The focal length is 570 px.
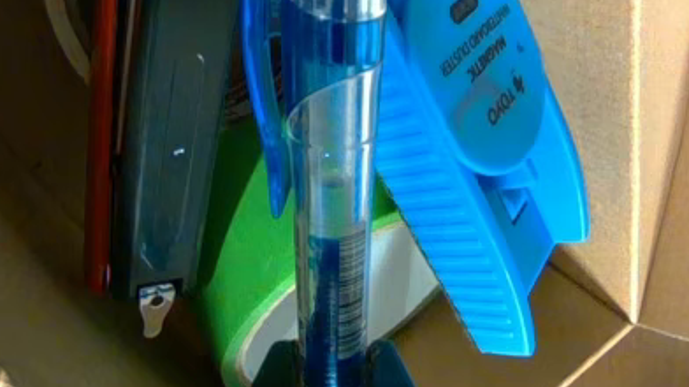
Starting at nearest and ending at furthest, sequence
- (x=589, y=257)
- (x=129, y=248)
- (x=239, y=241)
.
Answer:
1. (x=129, y=248)
2. (x=239, y=241)
3. (x=589, y=257)

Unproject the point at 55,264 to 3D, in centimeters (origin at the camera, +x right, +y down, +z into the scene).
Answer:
(-7.2, 1.8, 14.1)

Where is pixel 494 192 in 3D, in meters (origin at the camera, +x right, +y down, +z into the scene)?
(0.038, 0.000, 0.146)

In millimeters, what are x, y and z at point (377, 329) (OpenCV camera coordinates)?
(12, 49, 209)

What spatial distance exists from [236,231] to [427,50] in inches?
2.77

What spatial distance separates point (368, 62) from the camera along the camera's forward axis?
63mm

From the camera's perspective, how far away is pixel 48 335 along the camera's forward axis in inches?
4.24

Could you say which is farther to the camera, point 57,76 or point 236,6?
point 57,76

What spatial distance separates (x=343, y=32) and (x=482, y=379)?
6.41 inches

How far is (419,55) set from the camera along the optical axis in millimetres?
115

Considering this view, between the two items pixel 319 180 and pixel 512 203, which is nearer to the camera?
pixel 319 180

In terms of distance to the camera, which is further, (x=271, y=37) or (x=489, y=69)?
(x=489, y=69)

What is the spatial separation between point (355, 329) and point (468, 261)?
0.196 ft

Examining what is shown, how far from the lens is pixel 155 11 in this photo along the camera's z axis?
0.349ft

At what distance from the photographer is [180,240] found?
0.425 ft

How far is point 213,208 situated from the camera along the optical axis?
0.513 feet

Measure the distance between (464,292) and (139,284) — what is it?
0.078 metres

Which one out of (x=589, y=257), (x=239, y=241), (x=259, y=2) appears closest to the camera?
(x=259, y=2)

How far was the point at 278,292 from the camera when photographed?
0.144m

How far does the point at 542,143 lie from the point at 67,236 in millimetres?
140

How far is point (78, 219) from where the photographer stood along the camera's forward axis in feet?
0.579

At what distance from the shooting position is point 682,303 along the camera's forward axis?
19.7cm
